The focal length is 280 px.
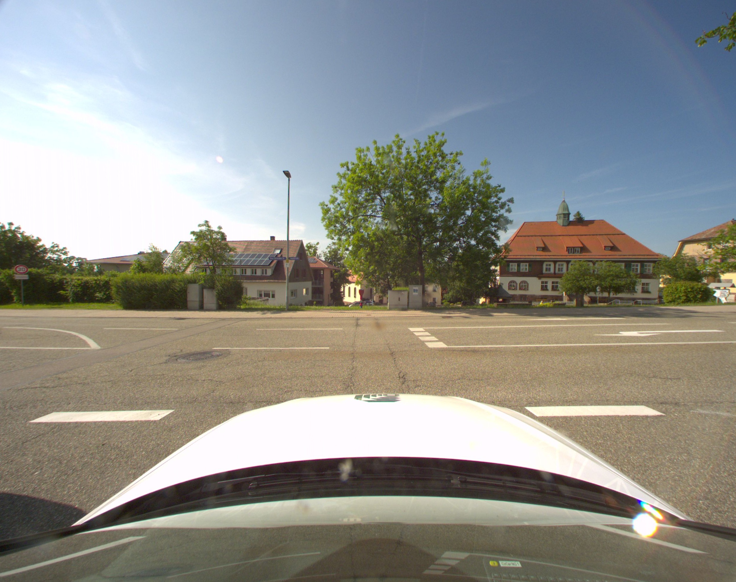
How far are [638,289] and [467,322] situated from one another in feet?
199

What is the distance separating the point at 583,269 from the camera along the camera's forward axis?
4501cm

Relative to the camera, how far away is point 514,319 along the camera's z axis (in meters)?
12.1

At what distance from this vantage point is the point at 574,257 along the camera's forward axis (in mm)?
53110

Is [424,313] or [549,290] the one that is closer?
[424,313]

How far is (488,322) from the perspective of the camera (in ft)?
36.7

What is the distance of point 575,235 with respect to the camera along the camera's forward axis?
5667 cm

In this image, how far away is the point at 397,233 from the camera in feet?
54.7

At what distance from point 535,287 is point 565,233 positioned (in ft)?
44.0

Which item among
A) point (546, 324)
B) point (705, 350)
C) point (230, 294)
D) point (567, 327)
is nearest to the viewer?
point (705, 350)

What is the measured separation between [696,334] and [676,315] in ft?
23.3

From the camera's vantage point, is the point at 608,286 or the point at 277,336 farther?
the point at 608,286

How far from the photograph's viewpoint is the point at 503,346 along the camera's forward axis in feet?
23.1

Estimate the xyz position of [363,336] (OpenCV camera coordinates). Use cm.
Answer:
(-28, 145, 848)

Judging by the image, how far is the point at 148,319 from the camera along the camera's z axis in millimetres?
13357

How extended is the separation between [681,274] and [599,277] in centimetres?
1144

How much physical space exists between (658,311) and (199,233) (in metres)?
26.9

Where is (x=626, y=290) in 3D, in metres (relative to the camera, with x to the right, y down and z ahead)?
(41.18, 0.19, 44.70)

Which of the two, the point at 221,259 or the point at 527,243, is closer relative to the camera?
the point at 221,259

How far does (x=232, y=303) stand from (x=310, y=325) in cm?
856

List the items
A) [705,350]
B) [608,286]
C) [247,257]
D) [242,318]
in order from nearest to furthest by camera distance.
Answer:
[705,350] < [242,318] < [247,257] < [608,286]

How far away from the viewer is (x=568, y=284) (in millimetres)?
46294

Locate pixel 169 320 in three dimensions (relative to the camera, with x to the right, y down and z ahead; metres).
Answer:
(-9.54, 1.44, 12.91)
